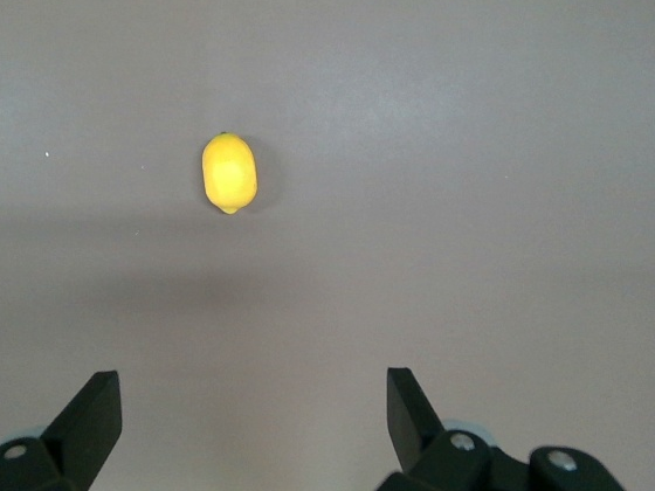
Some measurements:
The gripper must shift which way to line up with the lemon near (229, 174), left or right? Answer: left
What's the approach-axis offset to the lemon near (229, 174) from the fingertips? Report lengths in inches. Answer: roughly 13.3 in
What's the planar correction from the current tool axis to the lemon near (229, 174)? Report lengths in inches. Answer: 1.7 in to the left, 2.4 in up
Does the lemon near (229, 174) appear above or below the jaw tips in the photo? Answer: above
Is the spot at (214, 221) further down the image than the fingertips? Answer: no
